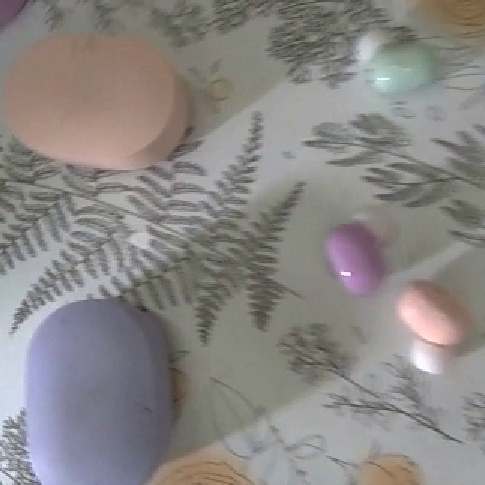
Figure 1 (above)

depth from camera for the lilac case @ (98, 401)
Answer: About 6.5 inches
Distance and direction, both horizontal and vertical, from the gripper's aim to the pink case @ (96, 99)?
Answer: Left: 1.8 inches, up: 1.1 inches
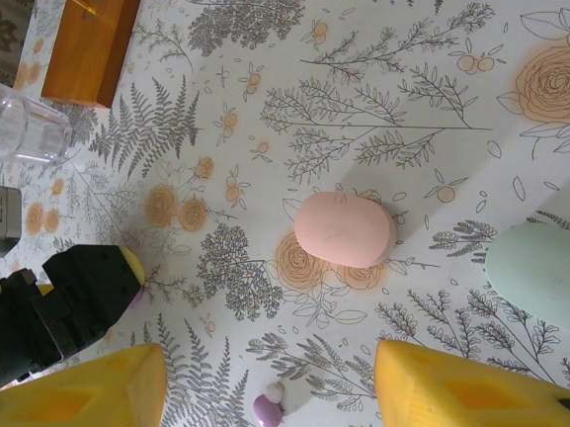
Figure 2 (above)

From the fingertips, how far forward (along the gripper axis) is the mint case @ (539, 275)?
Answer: About 2.8 inches
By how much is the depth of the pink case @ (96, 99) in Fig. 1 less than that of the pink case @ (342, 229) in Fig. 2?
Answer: 1.5 inches
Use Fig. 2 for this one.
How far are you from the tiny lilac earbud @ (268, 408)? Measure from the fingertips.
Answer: About 6.9 inches
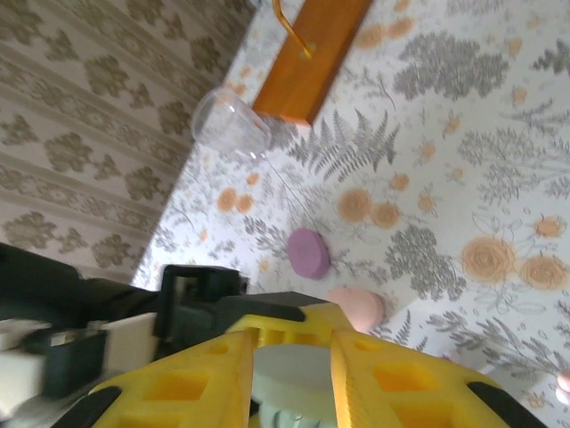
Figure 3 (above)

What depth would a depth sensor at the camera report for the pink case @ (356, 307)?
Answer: About 13.3 inches
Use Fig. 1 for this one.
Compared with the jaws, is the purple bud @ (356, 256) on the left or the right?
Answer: Right
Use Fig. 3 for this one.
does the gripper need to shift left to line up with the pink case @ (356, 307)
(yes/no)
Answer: No
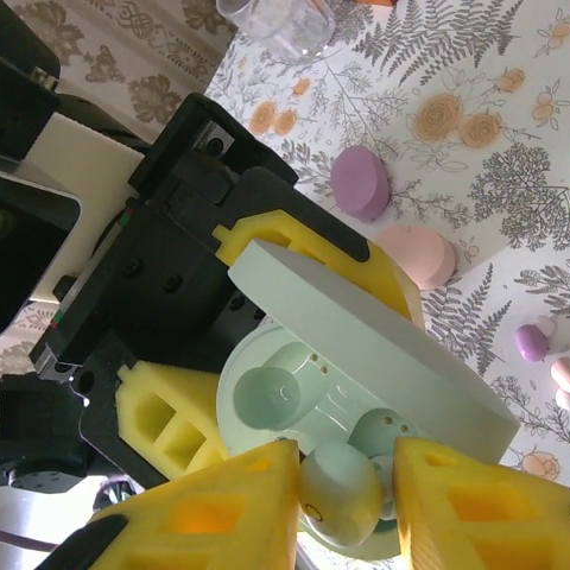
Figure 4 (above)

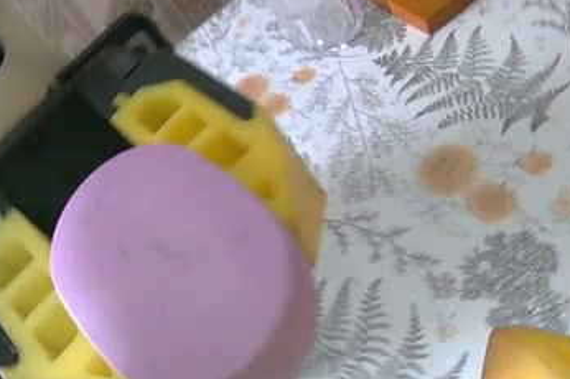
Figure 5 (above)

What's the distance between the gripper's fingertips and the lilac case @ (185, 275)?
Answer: About 1.0 inches
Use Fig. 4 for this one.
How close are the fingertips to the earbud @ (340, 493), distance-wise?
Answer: About 0.5 inches
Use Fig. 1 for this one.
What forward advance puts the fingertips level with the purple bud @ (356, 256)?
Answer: About 3.2 inches
